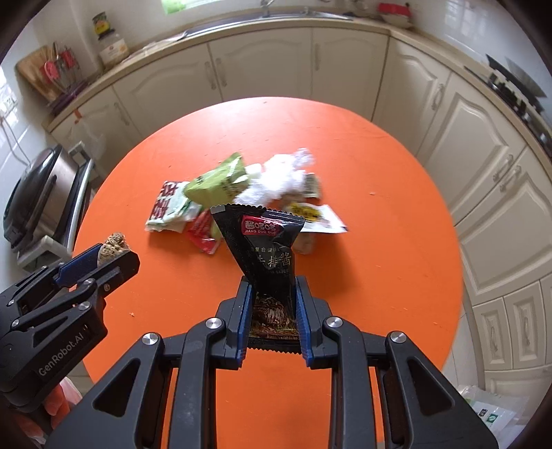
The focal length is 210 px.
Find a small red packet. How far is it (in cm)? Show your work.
Location: (204, 233)
Edges: (194, 219), (219, 245)
Span in the image = sqrt((219 - 194)**2 + (245 - 219)**2) = 36 px
Physical span ~ 3.8 cm
Depth = focal length * physical span / span in the image = 210 * 3.8 / 36 = 22.2 cm
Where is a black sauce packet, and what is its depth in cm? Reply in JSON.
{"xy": [265, 249], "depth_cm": 10.6}
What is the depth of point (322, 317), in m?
0.082
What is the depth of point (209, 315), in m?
0.182
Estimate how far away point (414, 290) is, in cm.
17.0
